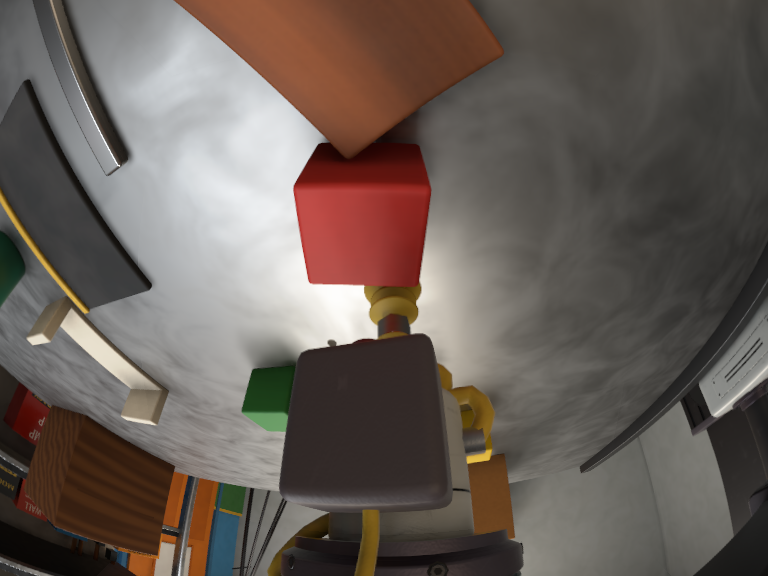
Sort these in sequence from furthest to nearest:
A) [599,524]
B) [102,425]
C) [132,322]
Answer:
1. [599,524]
2. [102,425]
3. [132,322]

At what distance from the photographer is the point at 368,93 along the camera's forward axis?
0.255 ft

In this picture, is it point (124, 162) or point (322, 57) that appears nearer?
point (322, 57)

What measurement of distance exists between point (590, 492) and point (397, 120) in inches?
215.17

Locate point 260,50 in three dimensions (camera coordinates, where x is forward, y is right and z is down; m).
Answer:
(0.066, -0.035, -0.067)

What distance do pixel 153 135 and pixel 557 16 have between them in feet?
0.56

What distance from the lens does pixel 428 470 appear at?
4.5 cm

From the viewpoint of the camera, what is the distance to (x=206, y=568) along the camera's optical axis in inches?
112.17

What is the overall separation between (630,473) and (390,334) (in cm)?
573.6

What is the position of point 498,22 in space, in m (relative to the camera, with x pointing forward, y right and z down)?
(0.076, 0.040, -0.092)

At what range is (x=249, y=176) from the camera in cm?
12.1

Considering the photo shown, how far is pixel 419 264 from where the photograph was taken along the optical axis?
4.08 inches

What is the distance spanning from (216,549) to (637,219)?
19.637ft

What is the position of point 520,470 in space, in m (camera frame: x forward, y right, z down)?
(0.545, 0.289, 0.387)

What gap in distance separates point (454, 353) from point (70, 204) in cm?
26.9

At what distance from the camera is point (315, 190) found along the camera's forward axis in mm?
84

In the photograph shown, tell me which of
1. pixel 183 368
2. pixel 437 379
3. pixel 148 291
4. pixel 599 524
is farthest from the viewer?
pixel 599 524

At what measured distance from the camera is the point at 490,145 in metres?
0.11

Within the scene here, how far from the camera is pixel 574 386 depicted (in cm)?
26.1

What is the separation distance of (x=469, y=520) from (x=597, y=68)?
0.16 meters

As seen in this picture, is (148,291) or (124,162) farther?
(148,291)

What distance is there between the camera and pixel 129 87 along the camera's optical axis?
83mm
